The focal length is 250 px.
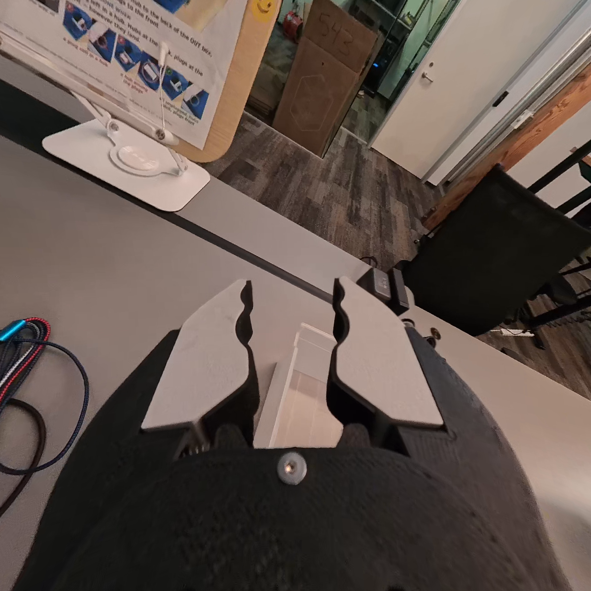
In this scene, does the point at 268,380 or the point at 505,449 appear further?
the point at 268,380

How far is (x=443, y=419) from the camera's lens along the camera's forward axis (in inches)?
2.46

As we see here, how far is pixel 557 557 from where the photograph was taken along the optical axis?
1.429 ft

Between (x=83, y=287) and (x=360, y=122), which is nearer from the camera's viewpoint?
(x=83, y=287)

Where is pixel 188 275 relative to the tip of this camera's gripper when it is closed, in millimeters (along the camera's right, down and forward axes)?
(-167, -25, 243)

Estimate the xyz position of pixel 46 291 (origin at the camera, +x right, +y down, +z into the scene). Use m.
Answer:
(-0.295, -0.004, 0.294)

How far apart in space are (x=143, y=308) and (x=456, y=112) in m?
4.160

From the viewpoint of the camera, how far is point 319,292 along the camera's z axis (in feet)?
1.621

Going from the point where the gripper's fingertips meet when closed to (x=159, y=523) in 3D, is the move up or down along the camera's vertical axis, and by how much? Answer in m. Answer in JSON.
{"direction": "down", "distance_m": 0.047}

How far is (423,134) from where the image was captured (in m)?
3.286

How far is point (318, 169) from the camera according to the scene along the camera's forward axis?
7.933ft

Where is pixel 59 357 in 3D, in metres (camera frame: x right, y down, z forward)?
(-0.255, 0.067, 0.268)

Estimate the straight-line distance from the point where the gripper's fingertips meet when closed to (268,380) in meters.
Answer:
0.250

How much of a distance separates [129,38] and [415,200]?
3408mm

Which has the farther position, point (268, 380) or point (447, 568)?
point (268, 380)

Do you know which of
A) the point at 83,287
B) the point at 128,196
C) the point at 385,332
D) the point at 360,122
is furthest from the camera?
the point at 360,122

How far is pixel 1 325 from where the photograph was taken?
0.261 metres

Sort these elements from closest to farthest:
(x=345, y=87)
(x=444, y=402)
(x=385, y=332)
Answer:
(x=444, y=402)
(x=385, y=332)
(x=345, y=87)

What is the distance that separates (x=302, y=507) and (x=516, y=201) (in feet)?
2.796

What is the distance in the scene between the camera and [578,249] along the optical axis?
71.1 cm

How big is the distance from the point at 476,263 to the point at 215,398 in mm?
867

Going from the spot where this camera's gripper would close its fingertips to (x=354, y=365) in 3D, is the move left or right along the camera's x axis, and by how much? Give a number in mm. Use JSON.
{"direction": "right", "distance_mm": 19}

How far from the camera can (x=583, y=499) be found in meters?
0.535

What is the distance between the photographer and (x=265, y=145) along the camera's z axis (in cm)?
221.6

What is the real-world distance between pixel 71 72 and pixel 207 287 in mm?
302

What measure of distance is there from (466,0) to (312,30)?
71.75 inches

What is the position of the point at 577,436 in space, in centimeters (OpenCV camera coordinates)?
(74.2, 37.2, 65.2)
